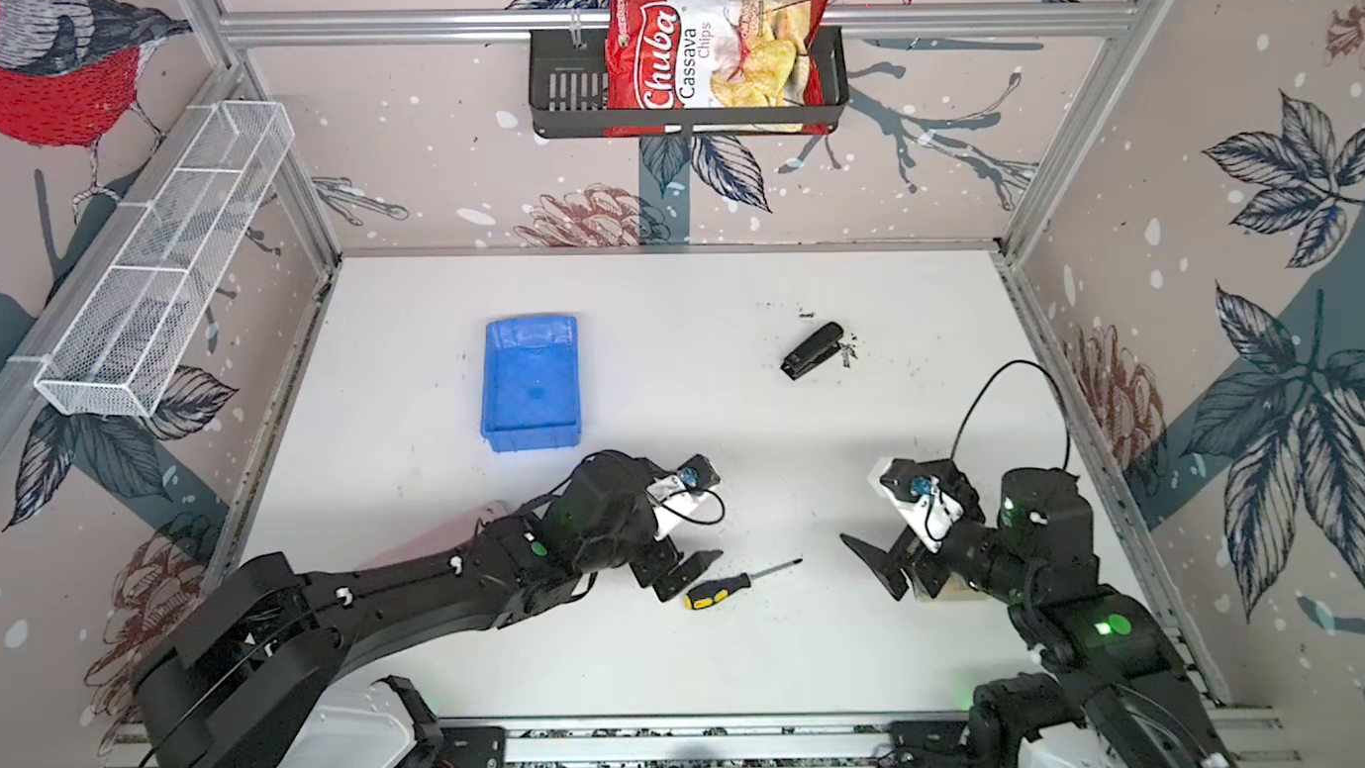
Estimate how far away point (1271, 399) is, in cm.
76.4
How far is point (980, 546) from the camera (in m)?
0.656
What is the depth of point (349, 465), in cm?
97.7
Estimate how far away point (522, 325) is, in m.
1.093
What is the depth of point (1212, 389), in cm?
84.5
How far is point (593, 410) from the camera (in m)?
1.028
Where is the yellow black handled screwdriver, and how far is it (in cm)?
(714, 592), 84.4 cm
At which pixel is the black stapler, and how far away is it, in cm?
(823, 344), 106.0 cm
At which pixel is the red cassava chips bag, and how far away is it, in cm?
(682, 60), 89.3 cm
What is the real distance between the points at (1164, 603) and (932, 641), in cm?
32.3
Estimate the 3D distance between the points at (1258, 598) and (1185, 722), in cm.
42.5
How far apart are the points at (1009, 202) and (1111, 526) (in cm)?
54.3
